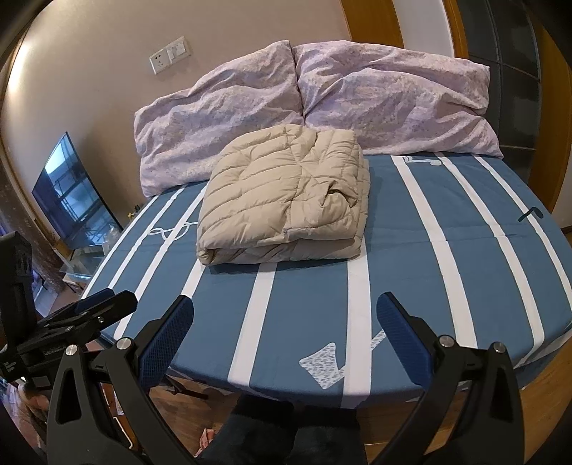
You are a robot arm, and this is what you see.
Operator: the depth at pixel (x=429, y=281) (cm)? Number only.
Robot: 23.7
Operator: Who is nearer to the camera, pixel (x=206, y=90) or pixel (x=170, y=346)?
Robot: pixel (x=170, y=346)
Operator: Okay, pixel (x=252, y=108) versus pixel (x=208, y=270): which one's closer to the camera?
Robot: pixel (x=208, y=270)
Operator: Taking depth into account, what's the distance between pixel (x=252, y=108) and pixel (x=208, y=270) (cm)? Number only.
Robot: 43.6
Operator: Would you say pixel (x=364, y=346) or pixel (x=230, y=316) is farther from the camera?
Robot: pixel (x=230, y=316)
